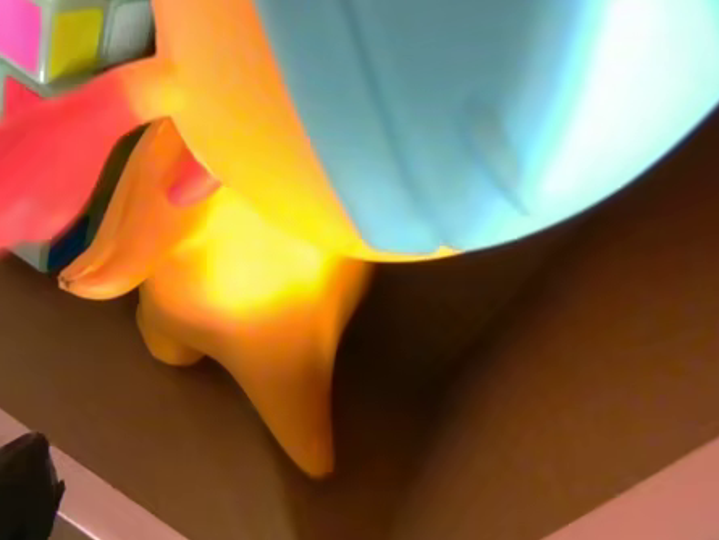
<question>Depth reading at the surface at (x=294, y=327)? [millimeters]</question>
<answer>Approx. 129 mm.</answer>
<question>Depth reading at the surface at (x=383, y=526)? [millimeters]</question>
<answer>Approx. 140 mm.</answer>
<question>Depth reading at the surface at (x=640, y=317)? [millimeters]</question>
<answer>Approx. 94 mm.</answer>
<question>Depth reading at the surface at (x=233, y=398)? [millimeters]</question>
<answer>Approx. 149 mm.</answer>
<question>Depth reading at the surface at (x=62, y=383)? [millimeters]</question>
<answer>Approx. 129 mm.</answer>
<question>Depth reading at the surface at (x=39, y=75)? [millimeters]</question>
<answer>Approx. 109 mm.</answer>
